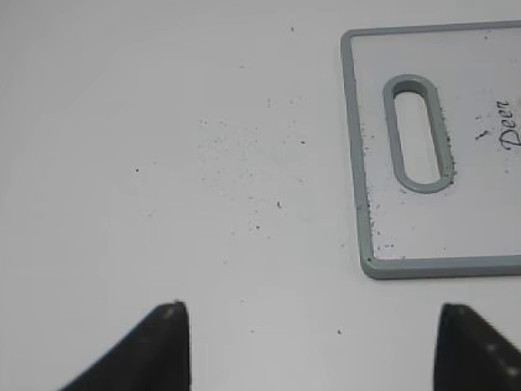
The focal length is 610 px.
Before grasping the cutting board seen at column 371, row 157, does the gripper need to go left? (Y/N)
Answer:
N
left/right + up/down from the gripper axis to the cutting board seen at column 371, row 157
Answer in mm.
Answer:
45 millimetres to the right / 55 millimetres down
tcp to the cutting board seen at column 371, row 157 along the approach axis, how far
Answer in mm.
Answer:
about 301 millimetres
